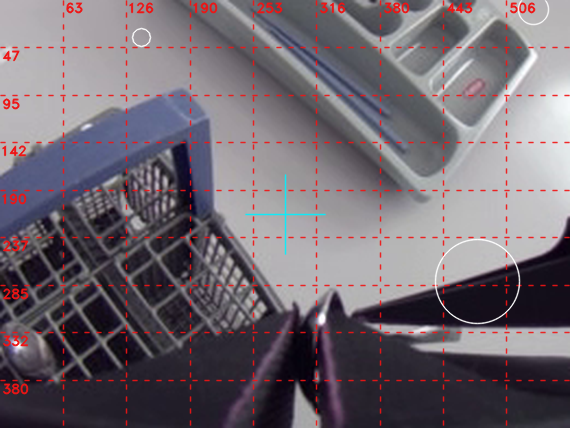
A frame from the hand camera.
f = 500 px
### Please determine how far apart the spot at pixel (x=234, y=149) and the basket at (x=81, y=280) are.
approx 0.21 meters

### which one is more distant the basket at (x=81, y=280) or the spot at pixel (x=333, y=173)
the spot at pixel (x=333, y=173)

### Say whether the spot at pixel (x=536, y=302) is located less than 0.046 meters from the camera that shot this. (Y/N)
N

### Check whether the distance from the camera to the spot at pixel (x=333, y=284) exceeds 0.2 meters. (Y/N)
Y

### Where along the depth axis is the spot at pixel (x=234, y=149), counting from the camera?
0.40 meters or so.

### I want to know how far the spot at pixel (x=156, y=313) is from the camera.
0.22 meters, roughly.

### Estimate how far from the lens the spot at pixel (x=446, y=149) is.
Looks like 0.42 meters.

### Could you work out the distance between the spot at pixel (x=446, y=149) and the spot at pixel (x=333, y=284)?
It comes to 0.16 meters.

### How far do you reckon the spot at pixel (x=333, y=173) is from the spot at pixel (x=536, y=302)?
My estimate is 0.30 meters.

